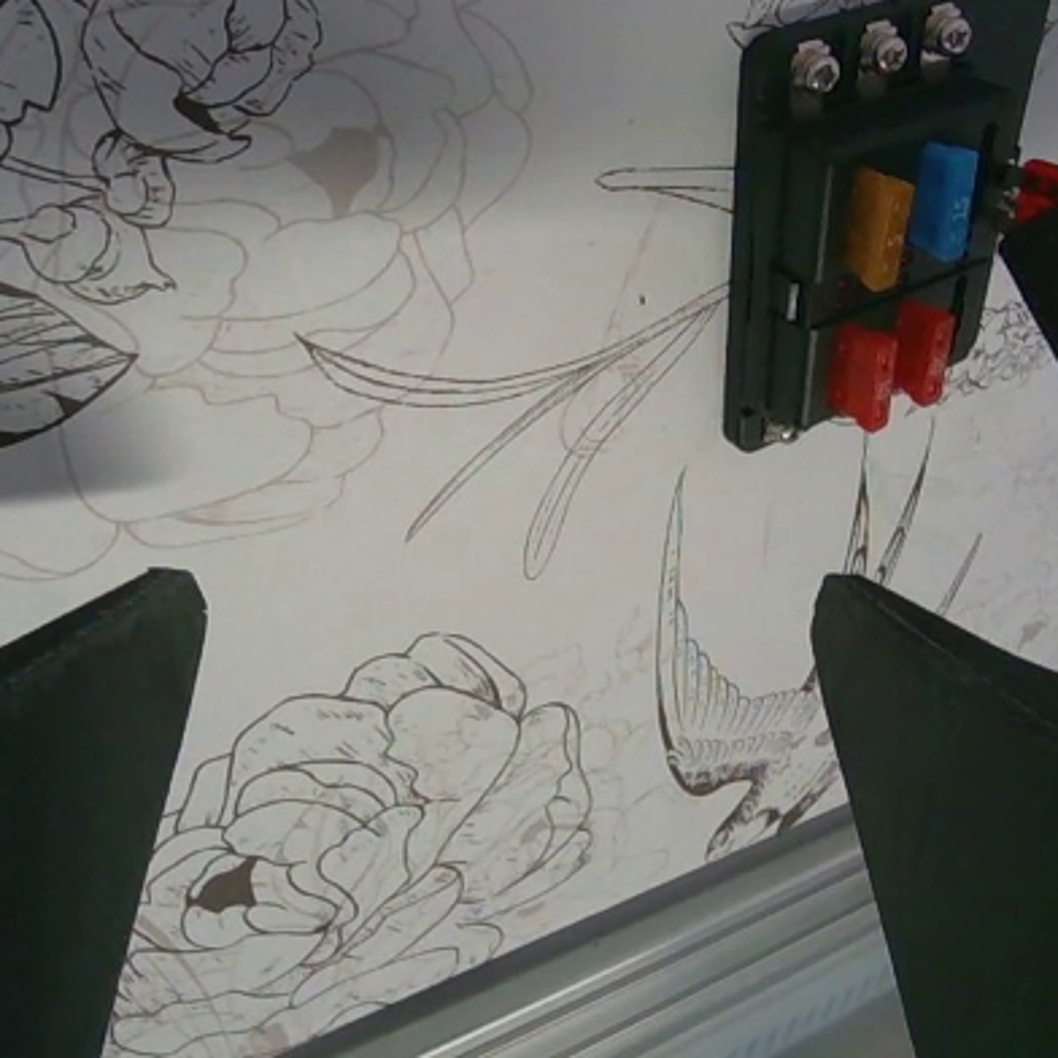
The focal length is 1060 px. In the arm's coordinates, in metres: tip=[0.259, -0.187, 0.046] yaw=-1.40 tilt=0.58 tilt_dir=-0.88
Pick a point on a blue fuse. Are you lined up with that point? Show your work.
Blue fuse: pixel (937, 230)
Spot straight below the gripper: (357, 449)
Gap right in the image ~ 0.101 m
Gap up in the image ~ 0.028 m
Image right, in the arm's axes = (cos(yaw), sin(yaw)) = (cos(-1.40), sin(-1.40)) = (0.170, -0.985)
Image up, in the arm's axes = (-sin(yaw), cos(yaw)) = (0.985, 0.170)
Move = gap right * image right + gap up * image up = 0.101 * (0.170, -0.985) + 0.028 * (0.985, 0.170) = (0.045, -0.095) m
Goal = tip + move = (0.259, -0.187) + (0.045, -0.095) = (0.304, -0.282) m
Distance to move = sqrt(0.045**2 + (-0.095)**2) = 0.105 m
Lined up (within 0.02 m)? 0.105 >= 0.02, so no
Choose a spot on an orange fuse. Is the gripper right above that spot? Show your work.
Orange fuse: pixel (878, 198)
Spot straight below the gripper: (357, 449)
Gap right in the image ~ 0.088 m
Gap up in the image ~ 0.036 m
Image right, in the arm's axes = (cos(yaw), sin(yaw)) = (cos(-1.40), sin(-1.40)) = (0.170, -0.985)
Image up, in the arm's axes = (-sin(yaw), cos(yaw)) = (0.985, 0.170)
Move = gap right * image right + gap up * image up = 0.088 * (0.170, -0.985) + 0.036 * (0.985, 0.170) = (0.050, -0.081) m
Goal = tip + move = (0.259, -0.187) + (0.050, -0.081) = (0.309, -0.268) m
Distance to move = sqrt(0.050**2 + (-0.081)**2) = 0.095 m
Lined up (within 0.02 m)? 0.095 >= 0.02, so no
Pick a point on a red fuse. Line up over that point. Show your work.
Red fuse: pixel (867, 354)
Spot straight below the gripper: (357, 449)
Gap right in the image ~ 0.090 m
Gap up in the image ~ 0.006 m
Image right, in the arm's axes = (cos(yaw), sin(yaw)) = (cos(-1.40), sin(-1.40)) = (0.170, -0.985)
Image up, in the arm's axes = (-sin(yaw), cos(yaw)) = (0.985, 0.170)
Move = gap right * image right + gap up * image up = 0.090 * (0.170, -0.985) + 0.006 * (0.985, 0.170) = (0.021, -0.088) m
Goal = tip + move = (0.259, -0.187) + (0.021, -0.088) = (0.280, -0.275) m
Distance to move = sqrt(0.021**2 + (-0.088)**2) = 0.090 m
Lined up already (within 0.02 m)? 0.090 >= 0.02, so no
